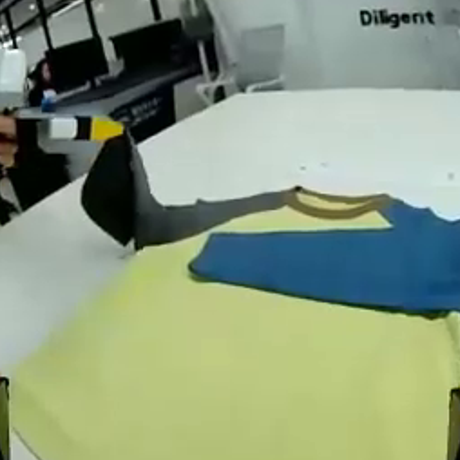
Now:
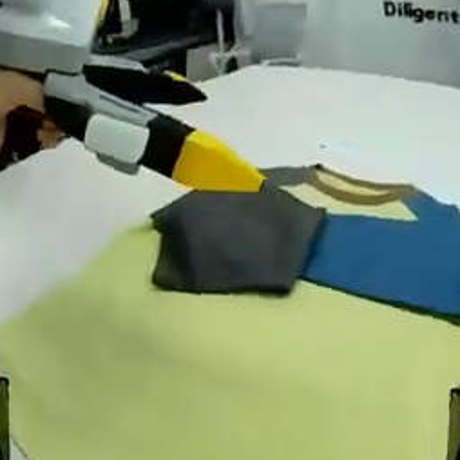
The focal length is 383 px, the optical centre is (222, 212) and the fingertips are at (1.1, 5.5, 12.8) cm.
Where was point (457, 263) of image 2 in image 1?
[429, 262]
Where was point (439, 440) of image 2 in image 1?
[419, 430]
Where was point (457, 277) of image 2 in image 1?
[429, 275]
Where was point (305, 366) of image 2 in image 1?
[289, 370]
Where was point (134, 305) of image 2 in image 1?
[135, 331]
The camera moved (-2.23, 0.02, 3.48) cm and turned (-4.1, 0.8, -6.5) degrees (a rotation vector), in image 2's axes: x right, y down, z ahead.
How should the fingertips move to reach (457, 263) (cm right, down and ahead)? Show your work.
Same point in image 1: (429, 262)
Lens distortion: too large to triangulate
Depth ≈ 29.2 cm
Right of the camera ≈ 20.9 cm
Down from the camera ≈ 4.5 cm
From the fingertips = (right, down, depth) − fingertips = (20.9, 4.5, 29.2) − (1.1, 5.5, 12.8) = (19.8, -1.0, 16.4) cm
Between the fingers? no
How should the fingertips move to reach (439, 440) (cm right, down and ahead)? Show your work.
Same point in image 1: (419, 430)
Lens distortion: too large to triangulate
Depth ≈ 17.0 cm
Right of the camera ≈ 12.9 cm
Down from the camera ≈ 13.6 cm
From the fingertips = (right, down, depth) − fingertips = (12.9, 13.6, 17.0) − (1.1, 5.5, 12.8) = (11.8, 8.1, 4.2) cm
Between the fingers? no
